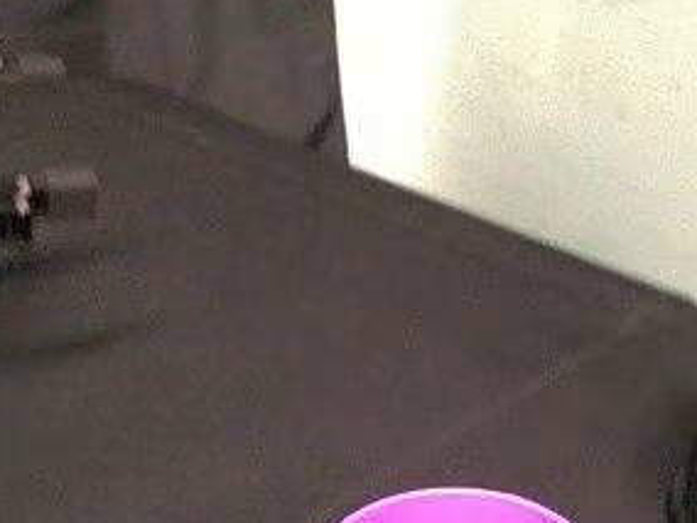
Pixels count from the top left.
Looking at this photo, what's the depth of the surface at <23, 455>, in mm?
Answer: 371 mm.
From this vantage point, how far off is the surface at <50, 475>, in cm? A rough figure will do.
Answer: 36 cm.
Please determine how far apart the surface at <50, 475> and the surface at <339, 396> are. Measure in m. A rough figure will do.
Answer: 0.12 m.
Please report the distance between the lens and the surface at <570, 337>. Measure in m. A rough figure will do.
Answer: 0.46 m.
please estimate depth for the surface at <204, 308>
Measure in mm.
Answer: 482 mm.
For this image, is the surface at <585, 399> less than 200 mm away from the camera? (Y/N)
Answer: N.
